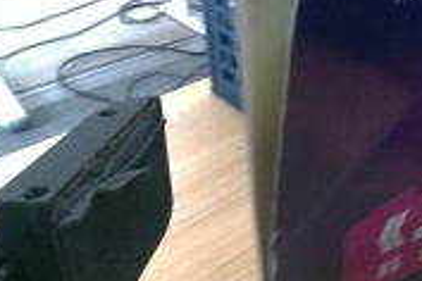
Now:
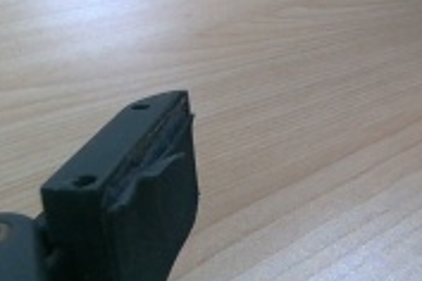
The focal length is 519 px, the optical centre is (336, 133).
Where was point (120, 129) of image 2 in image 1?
on the gripper
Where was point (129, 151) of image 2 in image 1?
on the gripper
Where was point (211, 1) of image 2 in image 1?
out of view
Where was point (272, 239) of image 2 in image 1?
out of view
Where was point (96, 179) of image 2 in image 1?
on the gripper
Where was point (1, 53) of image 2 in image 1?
out of view
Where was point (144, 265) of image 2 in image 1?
on the gripper
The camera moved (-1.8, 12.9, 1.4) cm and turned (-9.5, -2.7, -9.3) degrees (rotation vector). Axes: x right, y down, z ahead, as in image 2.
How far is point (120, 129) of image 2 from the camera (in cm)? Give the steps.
Same point in image 1: it moves with the camera, so can't triangulate
Depth ≈ 8.8 cm
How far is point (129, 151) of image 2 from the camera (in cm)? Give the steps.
Same point in image 1: it moves with the camera, so can't triangulate
Depth ≈ 8.1 cm
